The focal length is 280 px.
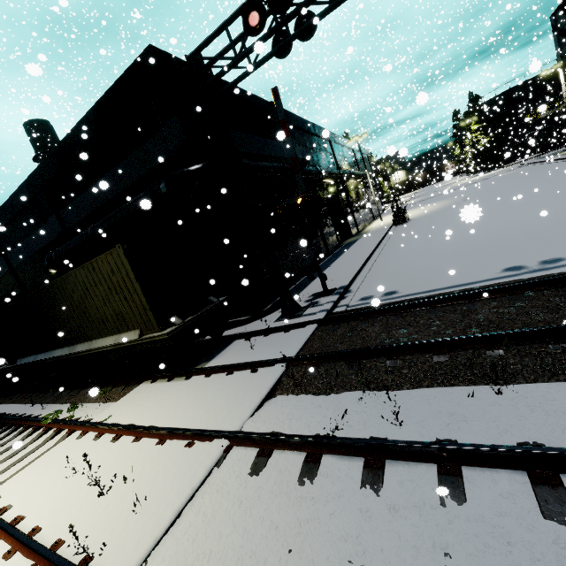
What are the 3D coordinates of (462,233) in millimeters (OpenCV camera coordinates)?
(8923, -2477, 14031)

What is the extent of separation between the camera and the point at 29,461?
266 inches

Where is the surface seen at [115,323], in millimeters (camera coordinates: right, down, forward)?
(-5320, 1277, 8984)

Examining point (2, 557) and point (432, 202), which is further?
point (432, 202)

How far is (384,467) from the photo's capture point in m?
3.27

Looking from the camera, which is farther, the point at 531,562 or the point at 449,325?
the point at 449,325

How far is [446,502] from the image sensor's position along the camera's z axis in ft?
8.93

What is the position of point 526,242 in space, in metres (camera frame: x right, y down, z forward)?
(8.10, -1.34, 9.41)

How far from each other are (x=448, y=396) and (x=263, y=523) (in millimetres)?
2970

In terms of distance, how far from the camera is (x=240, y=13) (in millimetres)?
6895

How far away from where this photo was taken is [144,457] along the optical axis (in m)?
5.08

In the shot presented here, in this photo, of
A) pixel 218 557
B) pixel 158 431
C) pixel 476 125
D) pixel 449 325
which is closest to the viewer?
pixel 218 557

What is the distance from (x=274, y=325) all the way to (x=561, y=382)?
7.28m

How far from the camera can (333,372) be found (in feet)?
18.7

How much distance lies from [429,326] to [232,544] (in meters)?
5.18

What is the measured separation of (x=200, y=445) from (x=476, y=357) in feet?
15.9

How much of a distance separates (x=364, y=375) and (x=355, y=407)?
3.03 feet

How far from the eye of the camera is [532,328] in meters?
4.48

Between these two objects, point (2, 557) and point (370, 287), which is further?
point (370, 287)

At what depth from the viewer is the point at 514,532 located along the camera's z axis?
2.33 metres

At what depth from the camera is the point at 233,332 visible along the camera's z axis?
1090cm

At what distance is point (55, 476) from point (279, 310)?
25.5 ft

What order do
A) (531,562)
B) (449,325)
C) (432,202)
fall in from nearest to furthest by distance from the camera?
(531,562) → (449,325) → (432,202)
